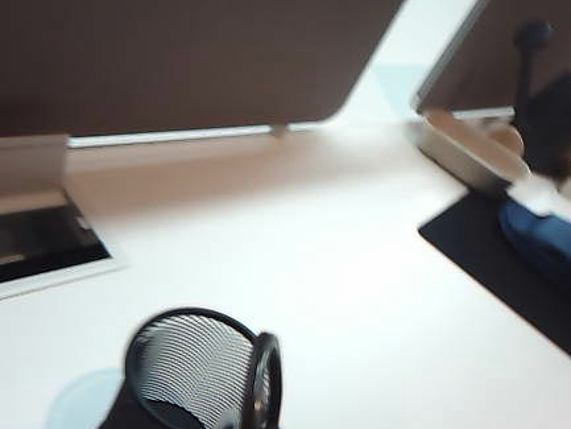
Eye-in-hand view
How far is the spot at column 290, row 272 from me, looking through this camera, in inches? Looks like 23.4 inches.
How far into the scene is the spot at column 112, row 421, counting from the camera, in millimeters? About 359 millimeters from the camera.
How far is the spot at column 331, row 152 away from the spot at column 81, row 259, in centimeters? About 42.3 centimeters.
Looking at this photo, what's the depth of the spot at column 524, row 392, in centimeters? Its depth is about 59.9 centimeters.
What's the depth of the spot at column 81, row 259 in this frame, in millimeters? Its depth is about 496 millimeters.
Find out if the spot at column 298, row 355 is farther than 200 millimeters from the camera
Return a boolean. True
